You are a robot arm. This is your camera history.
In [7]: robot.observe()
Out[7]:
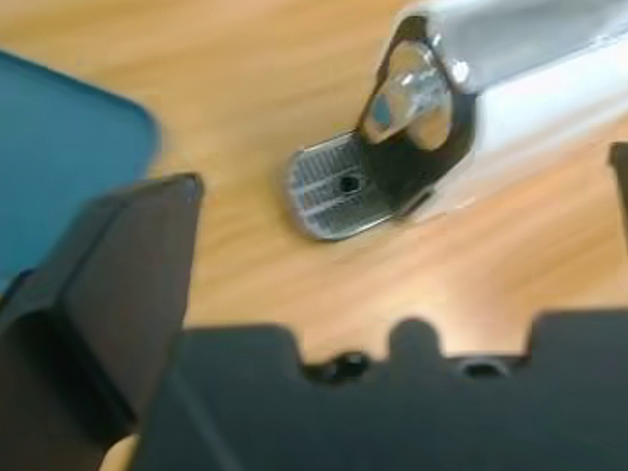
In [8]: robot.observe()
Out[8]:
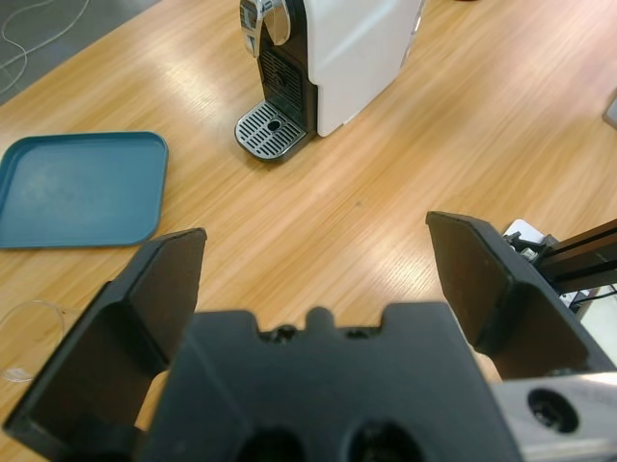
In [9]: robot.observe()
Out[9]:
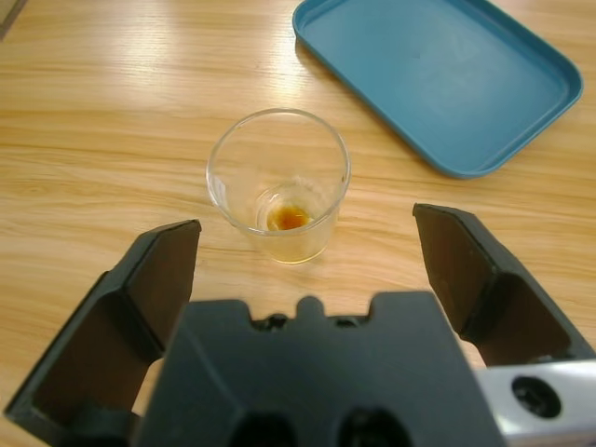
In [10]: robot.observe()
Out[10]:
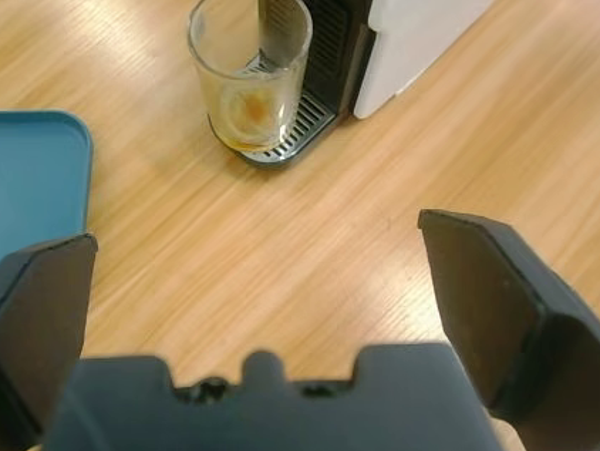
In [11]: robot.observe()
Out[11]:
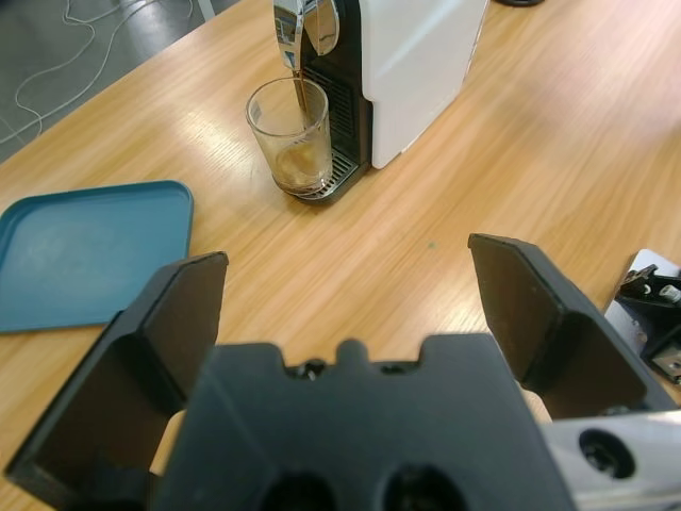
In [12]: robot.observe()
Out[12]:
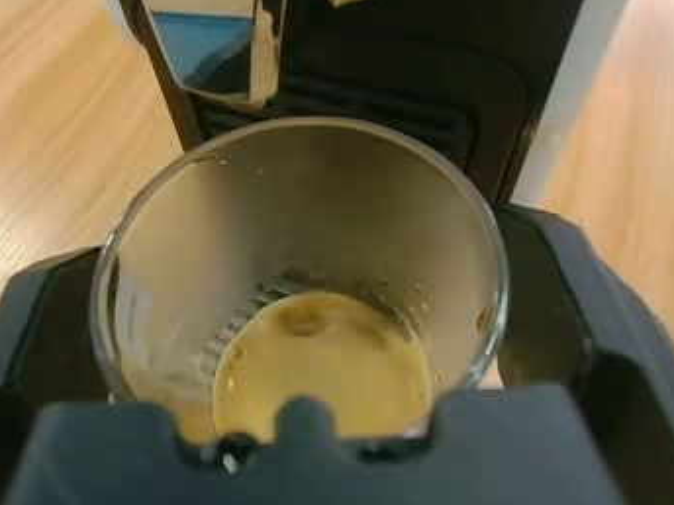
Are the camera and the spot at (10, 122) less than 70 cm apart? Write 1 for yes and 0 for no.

1

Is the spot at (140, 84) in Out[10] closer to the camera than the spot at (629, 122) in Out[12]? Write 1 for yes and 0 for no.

0

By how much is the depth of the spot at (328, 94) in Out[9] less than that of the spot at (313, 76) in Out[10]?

7.7 cm

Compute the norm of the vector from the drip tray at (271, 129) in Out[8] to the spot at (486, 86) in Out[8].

35.2 cm

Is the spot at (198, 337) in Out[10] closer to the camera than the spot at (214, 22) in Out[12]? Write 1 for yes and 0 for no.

0

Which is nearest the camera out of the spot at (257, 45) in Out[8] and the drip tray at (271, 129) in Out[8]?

the spot at (257, 45) in Out[8]

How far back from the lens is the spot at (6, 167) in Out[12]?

26.5 cm

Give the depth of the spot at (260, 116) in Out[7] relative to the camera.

47.6 cm

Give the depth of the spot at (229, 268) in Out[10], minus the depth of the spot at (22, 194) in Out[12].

5.9 cm

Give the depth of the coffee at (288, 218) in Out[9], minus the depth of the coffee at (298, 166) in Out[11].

-8.9 cm

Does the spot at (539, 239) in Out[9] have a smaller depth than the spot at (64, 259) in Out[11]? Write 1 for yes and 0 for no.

1

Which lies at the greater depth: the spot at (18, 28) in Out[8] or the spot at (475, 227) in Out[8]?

the spot at (18, 28) in Out[8]

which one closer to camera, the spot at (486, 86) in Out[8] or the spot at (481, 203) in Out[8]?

the spot at (481, 203) in Out[8]

